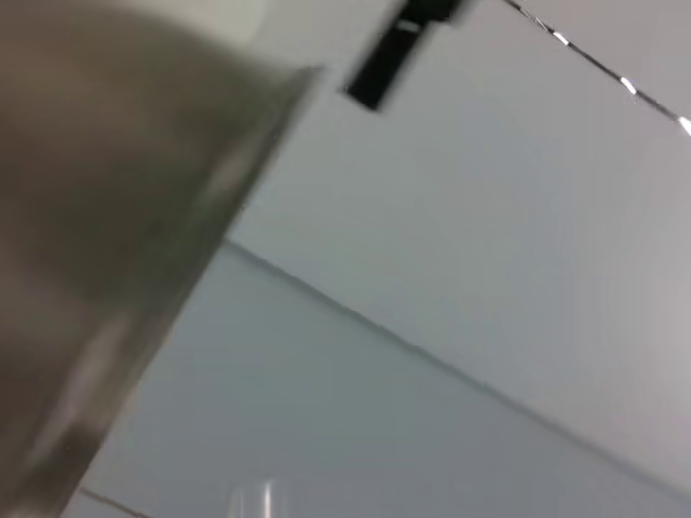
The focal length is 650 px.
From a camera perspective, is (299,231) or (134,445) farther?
(299,231)

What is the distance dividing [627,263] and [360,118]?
0.364 m

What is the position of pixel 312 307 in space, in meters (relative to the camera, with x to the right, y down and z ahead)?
(-0.052, 0.060, 0.842)

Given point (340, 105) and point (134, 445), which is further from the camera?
point (340, 105)

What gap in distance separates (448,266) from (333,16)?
328mm

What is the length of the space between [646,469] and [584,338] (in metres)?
0.211

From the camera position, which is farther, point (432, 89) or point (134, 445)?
point (432, 89)

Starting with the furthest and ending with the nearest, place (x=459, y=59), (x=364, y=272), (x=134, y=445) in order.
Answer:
(x=364, y=272) > (x=459, y=59) > (x=134, y=445)

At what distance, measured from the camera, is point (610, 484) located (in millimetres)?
877

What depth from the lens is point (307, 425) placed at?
67.3cm

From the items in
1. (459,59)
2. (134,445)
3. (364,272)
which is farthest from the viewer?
(364,272)

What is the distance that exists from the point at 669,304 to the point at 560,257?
145mm

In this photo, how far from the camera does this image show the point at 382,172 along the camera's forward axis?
789 mm

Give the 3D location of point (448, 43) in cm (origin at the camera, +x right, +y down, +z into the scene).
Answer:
(10.4, -23.6, 71.5)

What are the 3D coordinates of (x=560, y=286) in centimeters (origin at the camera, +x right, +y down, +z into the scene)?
(25.8, 3.2, 81.5)

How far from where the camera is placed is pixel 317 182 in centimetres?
80.9

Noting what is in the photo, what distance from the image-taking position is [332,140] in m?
0.783

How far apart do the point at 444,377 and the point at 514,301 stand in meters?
0.136

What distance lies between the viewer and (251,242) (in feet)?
2.830

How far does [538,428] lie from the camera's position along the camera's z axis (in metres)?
0.866

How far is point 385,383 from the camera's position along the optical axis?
2.605 ft

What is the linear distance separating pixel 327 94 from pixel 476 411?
44.1 cm

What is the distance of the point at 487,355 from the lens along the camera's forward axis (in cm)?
87.8
